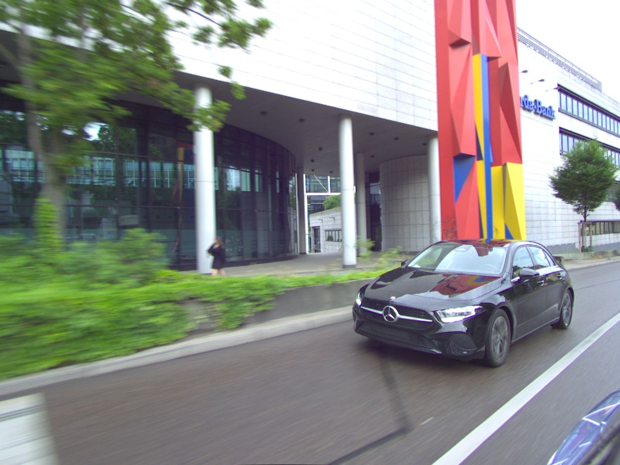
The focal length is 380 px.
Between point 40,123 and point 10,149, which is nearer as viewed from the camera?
point 40,123

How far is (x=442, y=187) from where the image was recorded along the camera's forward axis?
14767 millimetres

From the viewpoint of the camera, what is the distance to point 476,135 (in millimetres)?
14222

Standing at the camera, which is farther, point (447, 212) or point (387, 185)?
point (387, 185)

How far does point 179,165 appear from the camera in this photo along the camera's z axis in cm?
1676

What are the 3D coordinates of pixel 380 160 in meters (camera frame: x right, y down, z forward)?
(5.78, -5.72, 32.11)

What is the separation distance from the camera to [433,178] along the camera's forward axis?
923 inches

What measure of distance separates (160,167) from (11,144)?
5236 millimetres

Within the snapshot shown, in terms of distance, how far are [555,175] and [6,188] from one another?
1207 inches

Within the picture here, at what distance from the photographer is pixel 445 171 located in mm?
14670

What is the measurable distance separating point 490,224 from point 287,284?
11.6m

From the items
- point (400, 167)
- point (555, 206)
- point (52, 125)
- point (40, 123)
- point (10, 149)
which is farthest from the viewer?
point (555, 206)

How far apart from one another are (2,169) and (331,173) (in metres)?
28.8

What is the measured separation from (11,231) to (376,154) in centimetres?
2570

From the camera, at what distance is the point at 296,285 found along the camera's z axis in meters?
6.92

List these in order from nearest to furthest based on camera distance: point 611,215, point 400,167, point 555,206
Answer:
1. point 400,167
2. point 555,206
3. point 611,215

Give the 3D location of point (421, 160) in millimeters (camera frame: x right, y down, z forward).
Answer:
(8399, -5268, 29709)

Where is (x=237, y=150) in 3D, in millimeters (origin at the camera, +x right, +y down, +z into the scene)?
(-3760, -4087, 19739)

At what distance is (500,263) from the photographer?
596 centimetres

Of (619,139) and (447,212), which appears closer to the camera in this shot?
(447,212)

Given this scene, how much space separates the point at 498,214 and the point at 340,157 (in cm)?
739

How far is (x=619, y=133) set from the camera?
45401 millimetres

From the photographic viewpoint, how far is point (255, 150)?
2104 centimetres
